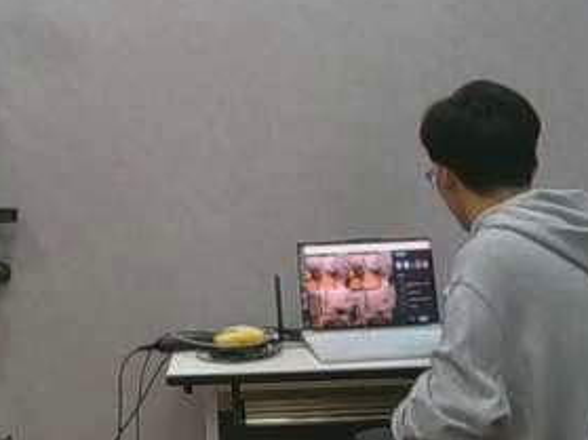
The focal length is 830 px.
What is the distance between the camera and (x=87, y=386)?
89.36 inches

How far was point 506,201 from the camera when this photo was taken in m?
1.456

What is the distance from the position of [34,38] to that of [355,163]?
94.6 cm

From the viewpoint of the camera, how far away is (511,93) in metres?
1.459

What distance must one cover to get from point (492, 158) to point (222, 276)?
1.036 metres

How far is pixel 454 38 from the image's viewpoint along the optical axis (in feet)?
7.641

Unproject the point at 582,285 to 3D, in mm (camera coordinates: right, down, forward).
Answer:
(428, 101, 1318)

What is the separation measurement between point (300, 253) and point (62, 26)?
35.78 inches

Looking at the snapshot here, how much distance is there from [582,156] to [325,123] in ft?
2.262

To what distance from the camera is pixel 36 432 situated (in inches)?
88.98

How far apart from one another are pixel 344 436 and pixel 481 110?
1.020 metres

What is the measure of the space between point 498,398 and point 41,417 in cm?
147.3

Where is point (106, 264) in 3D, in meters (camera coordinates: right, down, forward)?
(-0.524, 0.124, 2.269)

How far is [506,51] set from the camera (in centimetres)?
234.0

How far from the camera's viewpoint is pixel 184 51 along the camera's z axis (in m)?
2.274

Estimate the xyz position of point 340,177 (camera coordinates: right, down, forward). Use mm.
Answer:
(120, -113, 2314)

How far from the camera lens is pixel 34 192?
7.379ft

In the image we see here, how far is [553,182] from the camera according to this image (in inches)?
92.65
